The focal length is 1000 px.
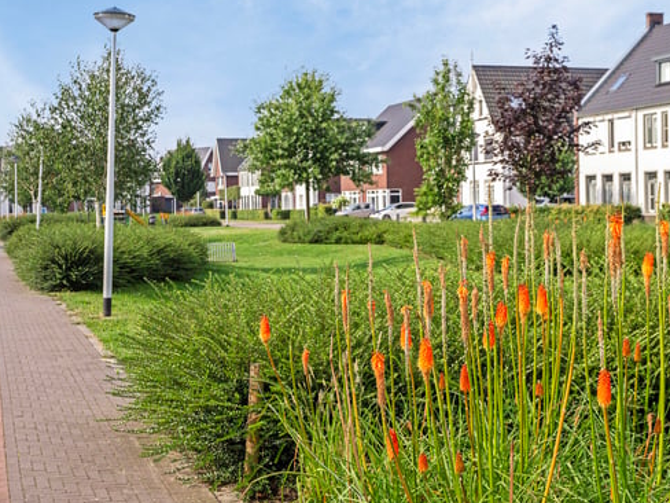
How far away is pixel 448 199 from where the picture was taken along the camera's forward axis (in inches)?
1408

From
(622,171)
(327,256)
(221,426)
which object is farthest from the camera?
(622,171)

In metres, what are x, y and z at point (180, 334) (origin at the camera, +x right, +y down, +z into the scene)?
(-1.03, 0.55, 6.65)

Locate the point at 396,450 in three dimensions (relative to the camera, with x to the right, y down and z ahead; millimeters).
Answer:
(195, 634, 3214)

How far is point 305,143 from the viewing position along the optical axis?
41.7 m

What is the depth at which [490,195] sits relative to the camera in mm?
4556

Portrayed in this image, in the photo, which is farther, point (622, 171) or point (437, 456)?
point (622, 171)

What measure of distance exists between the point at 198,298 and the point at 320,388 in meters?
1.83

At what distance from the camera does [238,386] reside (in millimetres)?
6090

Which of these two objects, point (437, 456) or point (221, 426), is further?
point (221, 426)

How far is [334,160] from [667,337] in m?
36.2

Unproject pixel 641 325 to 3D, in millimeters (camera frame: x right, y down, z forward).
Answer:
(2006, 479, 6563)

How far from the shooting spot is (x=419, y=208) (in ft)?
119

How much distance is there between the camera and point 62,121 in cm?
2959

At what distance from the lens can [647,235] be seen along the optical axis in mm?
18995

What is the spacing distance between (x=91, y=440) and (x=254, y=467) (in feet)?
6.71

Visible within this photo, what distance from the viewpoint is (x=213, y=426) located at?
5950 millimetres

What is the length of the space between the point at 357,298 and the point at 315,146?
35567 mm

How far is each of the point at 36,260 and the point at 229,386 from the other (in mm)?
14980

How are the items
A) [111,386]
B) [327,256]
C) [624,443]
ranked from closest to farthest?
[624,443] < [111,386] < [327,256]

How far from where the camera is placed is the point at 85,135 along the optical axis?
29.3 metres

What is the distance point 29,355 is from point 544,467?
889 centimetres

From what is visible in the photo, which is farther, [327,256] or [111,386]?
[327,256]
